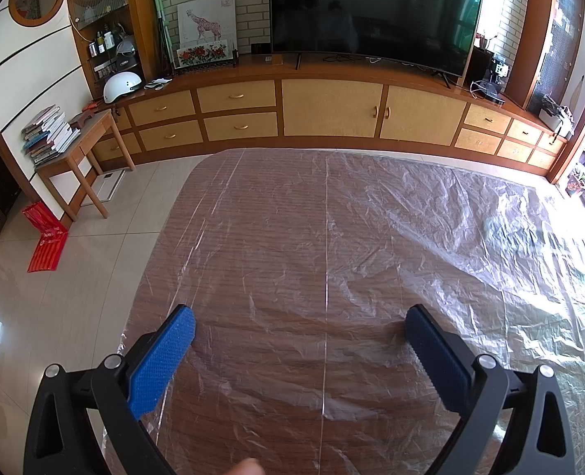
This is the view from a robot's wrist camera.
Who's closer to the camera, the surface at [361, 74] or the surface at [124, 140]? the surface at [361, 74]
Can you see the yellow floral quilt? no
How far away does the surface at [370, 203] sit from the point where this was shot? 15.2 centimeters
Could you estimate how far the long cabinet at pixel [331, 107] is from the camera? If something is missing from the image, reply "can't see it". 124.5 centimeters
